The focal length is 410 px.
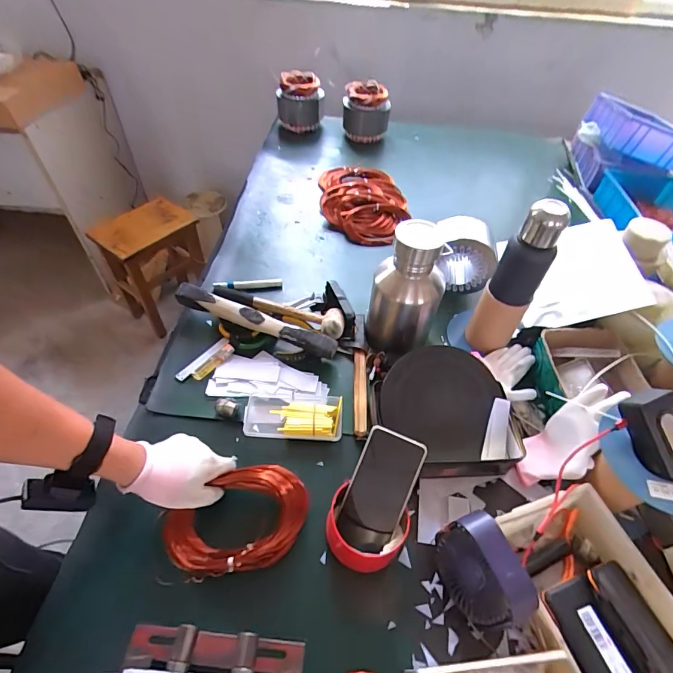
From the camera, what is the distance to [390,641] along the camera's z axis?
1.633 feet

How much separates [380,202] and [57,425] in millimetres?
889

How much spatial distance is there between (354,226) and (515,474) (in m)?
0.673

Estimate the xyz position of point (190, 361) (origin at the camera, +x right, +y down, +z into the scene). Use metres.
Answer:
(-0.264, 0.045, 0.738)

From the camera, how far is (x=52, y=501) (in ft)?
1.473

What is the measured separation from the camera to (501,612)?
0.466 metres

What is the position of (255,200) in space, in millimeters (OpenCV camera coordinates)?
(-214, -362, 1081)

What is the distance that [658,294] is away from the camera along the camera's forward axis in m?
0.760

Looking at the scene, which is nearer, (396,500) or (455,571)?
(455,571)

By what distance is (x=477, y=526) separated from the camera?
48.3 centimetres

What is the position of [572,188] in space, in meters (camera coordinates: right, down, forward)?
(0.693, -0.434, 1.194)

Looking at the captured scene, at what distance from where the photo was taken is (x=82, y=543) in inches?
20.19

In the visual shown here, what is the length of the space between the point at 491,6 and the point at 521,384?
1.412 meters

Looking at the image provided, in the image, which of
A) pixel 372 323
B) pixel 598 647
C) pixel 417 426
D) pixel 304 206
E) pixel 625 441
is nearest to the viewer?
pixel 598 647

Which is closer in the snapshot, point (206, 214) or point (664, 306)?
point (664, 306)

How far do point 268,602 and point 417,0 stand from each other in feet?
5.804

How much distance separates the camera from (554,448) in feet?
2.074

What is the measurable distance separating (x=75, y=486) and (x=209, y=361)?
31.9 cm

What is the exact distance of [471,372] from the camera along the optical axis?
65.4 centimetres

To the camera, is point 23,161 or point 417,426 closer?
point 417,426

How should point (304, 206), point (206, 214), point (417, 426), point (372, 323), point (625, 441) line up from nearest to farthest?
point (625, 441) < point (417, 426) < point (372, 323) < point (304, 206) < point (206, 214)

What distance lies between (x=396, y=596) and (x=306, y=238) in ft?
2.522

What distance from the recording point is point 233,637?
1.554 feet
